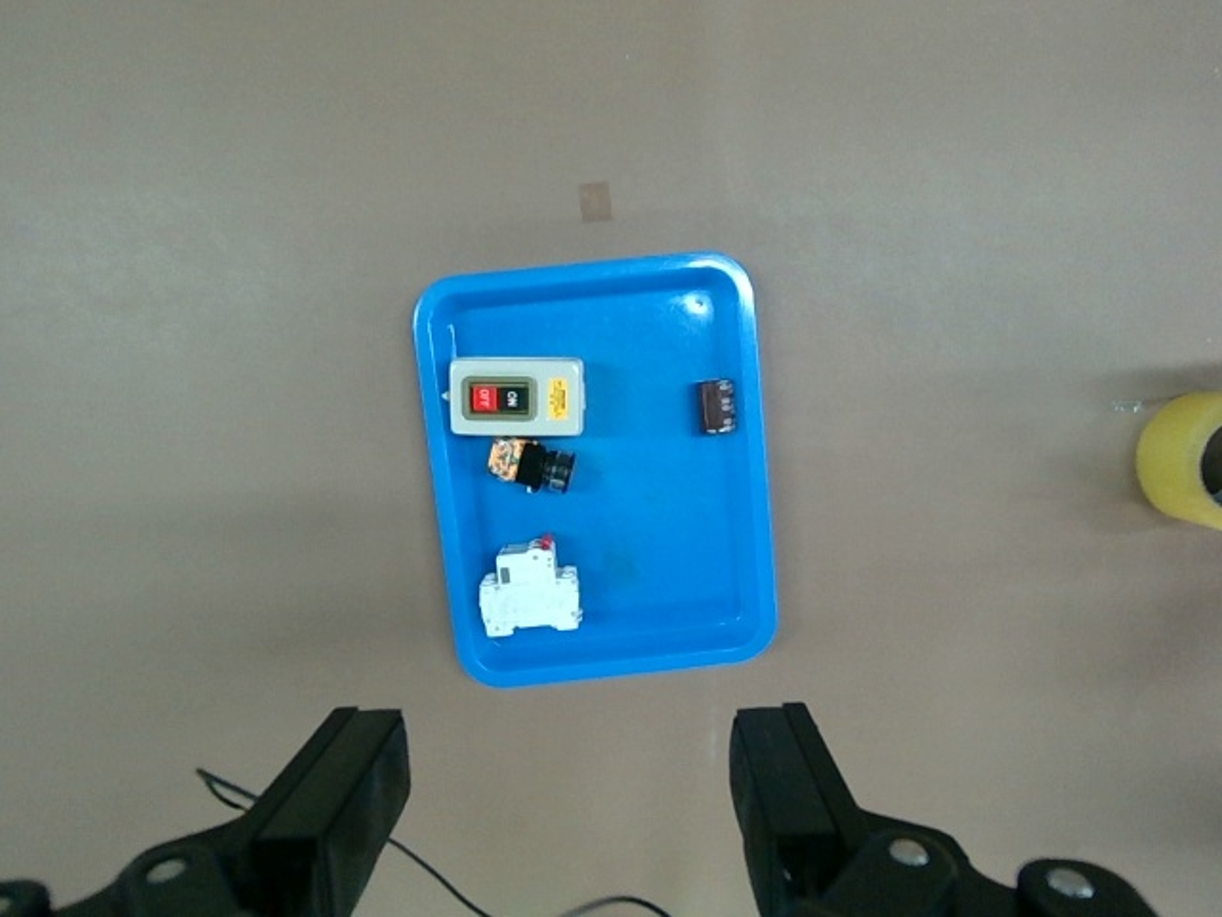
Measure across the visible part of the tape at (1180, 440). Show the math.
Actual size ~ 10.0 cm
Opposite edges: (1179, 398), (1179, 518)
Size in the image = 518 - 398 = 120 px
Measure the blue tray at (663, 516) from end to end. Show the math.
Actual size ~ 32.8 cm
Opposite edges: (578, 265), (620, 674)
Size in the image = sqrt((620 - 578)**2 + (674 - 265)**2) = 411 px
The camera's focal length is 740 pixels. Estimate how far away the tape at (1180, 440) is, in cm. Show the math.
Depth = focal length * actual size / size in the image = 740 * 10.0 / 120 = 61.7 cm
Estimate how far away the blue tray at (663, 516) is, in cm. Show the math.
Depth = focal length * actual size / size in the image = 740 * 32.8 / 411 = 59.1 cm
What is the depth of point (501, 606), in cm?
58.7
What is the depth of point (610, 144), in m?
0.58
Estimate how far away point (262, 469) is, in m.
0.61
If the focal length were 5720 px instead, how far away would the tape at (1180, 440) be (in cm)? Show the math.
Depth = focal length * actual size / size in the image = 5720 * 10.0 / 120 = 476.7 cm
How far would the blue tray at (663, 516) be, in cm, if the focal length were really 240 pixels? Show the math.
Depth = focal length * actual size / size in the image = 240 * 32.8 / 411 = 19.2 cm
